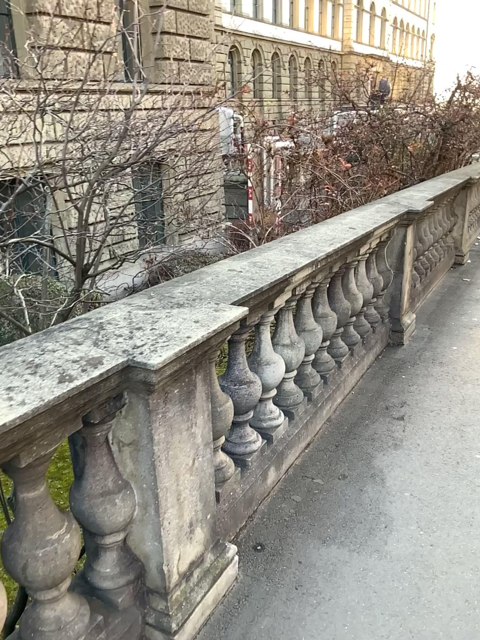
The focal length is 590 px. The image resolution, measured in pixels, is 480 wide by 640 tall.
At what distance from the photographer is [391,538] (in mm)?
2401

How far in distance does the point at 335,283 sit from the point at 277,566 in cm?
168

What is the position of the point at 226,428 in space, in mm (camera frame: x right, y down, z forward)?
(-55, 458, 2488)

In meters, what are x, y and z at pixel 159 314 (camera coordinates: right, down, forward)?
(-0.24, -0.02, 1.77)

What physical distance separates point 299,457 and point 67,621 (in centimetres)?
157

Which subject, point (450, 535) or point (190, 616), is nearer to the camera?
point (190, 616)

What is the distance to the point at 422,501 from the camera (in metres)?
2.63

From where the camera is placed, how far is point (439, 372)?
4.01 metres

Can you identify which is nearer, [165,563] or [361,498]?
[165,563]

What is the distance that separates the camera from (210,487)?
2035 millimetres

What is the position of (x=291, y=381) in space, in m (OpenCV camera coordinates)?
(0.25, 0.31, 2.94)

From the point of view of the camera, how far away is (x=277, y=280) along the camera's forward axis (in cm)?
232

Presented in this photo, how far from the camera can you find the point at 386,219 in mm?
3790

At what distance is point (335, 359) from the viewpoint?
353 cm

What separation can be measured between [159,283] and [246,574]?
1128 millimetres

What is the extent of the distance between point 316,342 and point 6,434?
2164 mm

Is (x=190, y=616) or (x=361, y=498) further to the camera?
(x=361, y=498)

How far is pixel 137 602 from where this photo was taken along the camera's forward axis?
1832mm

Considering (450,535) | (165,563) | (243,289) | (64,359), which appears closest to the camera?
(64,359)

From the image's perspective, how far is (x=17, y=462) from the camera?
4.42 feet

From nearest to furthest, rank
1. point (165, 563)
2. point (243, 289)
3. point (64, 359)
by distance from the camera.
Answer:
point (64, 359)
point (165, 563)
point (243, 289)

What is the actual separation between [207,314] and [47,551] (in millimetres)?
770

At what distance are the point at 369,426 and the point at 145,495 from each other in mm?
1852
